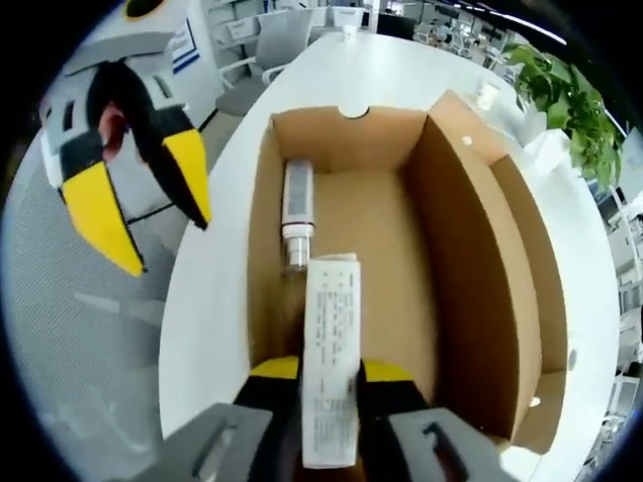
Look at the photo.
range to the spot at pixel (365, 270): 19.4 centimeters
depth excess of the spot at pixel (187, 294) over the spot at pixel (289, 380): 11.9 centimeters
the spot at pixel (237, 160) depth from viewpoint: 27.2 centimeters
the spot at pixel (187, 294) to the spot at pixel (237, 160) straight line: 19.0 centimeters
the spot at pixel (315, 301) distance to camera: 10.4 centimeters
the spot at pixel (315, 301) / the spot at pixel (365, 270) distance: 10.0 centimeters
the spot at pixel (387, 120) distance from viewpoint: 18.2 centimeters
